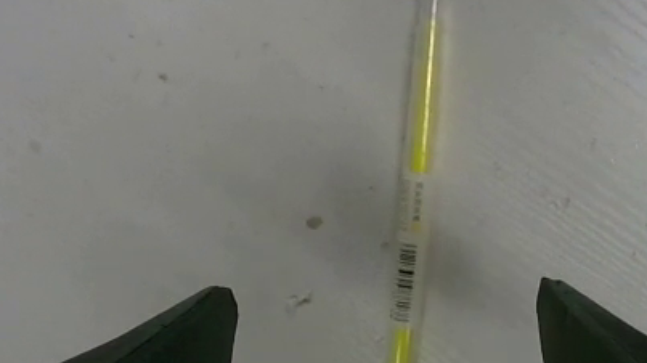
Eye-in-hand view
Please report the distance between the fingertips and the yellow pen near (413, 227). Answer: 5.3 cm away.
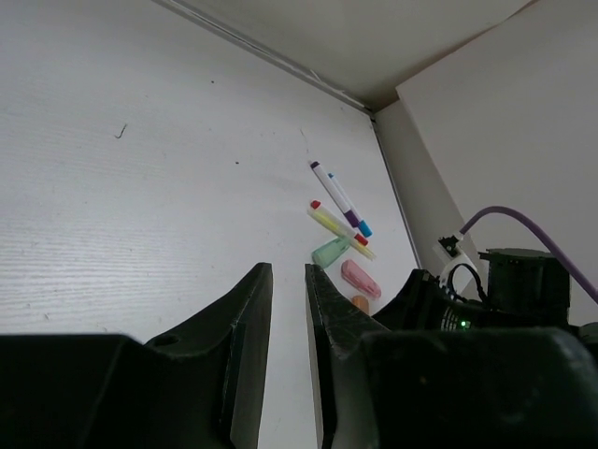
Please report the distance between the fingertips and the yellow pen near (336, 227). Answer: 39.3 cm away.
